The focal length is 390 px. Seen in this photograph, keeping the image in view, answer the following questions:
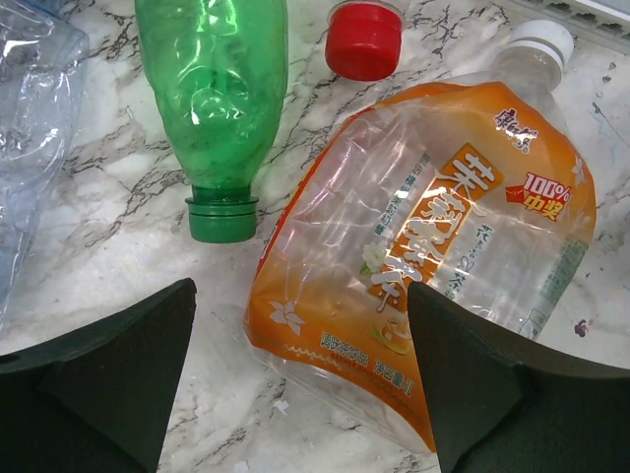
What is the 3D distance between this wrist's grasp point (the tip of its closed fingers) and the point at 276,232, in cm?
2.4

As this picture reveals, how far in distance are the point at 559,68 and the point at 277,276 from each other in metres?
0.159

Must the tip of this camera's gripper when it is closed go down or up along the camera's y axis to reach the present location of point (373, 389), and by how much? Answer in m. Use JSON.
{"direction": "down", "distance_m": 0.034}

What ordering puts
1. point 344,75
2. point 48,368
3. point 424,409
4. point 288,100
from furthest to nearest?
point 288,100 → point 344,75 → point 424,409 → point 48,368

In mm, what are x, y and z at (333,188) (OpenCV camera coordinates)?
(6, -21, 152)

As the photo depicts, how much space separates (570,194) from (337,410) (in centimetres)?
15.2

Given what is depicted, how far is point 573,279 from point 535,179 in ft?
0.307

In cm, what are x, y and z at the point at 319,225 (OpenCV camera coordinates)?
(0.0, -0.6, 15.0)

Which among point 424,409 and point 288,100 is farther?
point 288,100

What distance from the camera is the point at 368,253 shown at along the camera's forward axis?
0.496 feet

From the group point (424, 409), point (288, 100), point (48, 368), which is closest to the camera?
point (48, 368)

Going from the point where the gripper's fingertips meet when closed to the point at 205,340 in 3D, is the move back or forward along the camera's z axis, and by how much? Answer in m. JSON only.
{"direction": "forward", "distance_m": 0.049}

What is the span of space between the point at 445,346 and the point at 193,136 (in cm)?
11.7

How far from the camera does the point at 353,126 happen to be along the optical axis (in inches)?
6.07

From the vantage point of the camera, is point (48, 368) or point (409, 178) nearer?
point (48, 368)

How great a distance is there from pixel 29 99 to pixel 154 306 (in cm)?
14.5

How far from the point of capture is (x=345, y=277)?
0.148m

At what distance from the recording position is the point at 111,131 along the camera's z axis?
0.188 m

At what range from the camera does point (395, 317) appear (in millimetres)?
152

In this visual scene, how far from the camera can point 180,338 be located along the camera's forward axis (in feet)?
0.437

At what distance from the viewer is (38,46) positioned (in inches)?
7.20

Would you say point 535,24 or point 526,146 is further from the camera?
point 535,24

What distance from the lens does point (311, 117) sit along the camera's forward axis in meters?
0.196

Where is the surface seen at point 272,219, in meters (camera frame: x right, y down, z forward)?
(-0.023, -0.011, 0.197)

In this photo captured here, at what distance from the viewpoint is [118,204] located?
0.625 feet

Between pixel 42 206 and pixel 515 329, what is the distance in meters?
0.223

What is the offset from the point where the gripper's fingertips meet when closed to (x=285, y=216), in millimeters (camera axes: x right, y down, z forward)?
(-6, -29, 2)
